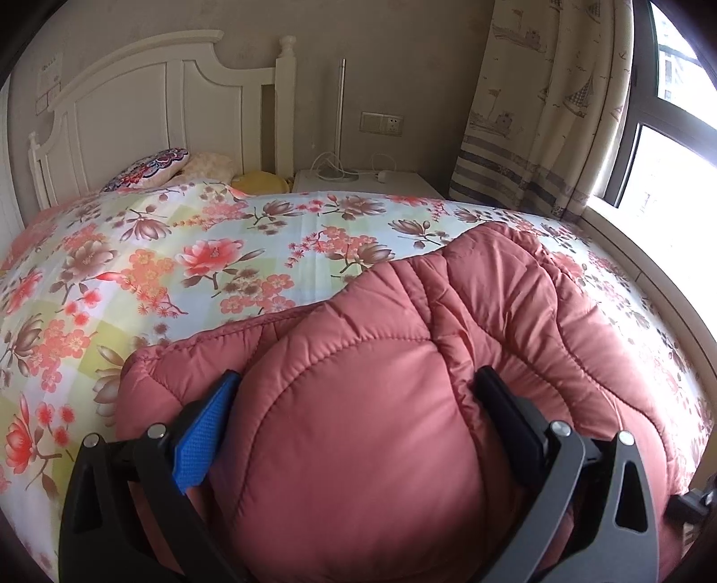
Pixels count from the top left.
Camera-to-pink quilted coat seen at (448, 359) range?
It's 11.4 centimetres away.
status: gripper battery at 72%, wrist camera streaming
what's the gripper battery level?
72%
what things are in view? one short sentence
A padded garment, a bed with floral bedding, pillows, a headboard, a curtain, a window, a wall socket and gripper jaws.
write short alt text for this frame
A gripper's jaws at a puffy quilted garment on a flower-patterned bed beside a window.
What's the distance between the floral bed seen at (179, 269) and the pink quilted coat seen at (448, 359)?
They're about 28.8 centimetres apart.
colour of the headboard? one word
White
